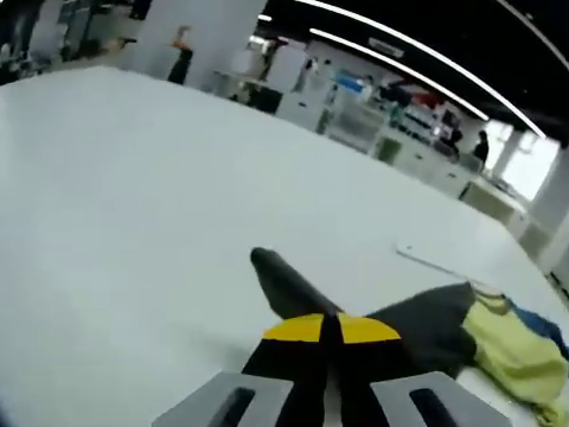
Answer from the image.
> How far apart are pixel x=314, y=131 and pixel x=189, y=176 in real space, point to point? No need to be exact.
197 cm
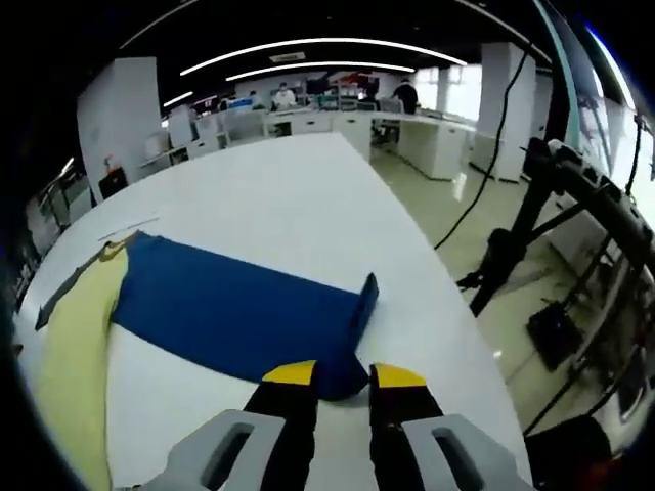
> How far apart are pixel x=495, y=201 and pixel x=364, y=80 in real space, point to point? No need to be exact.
385 cm
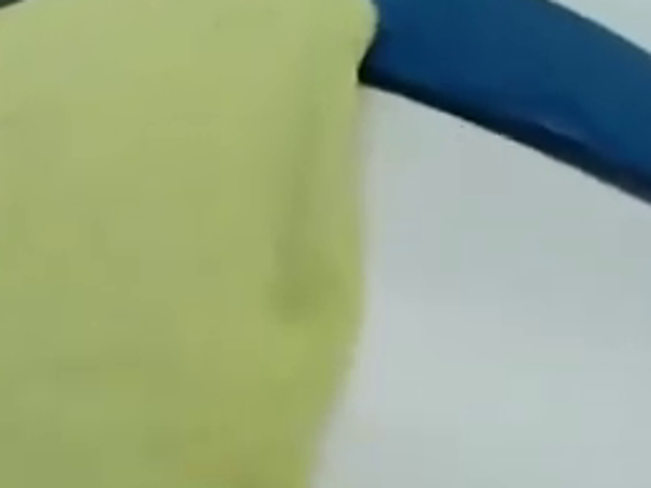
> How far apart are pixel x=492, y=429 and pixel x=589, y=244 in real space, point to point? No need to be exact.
8 cm
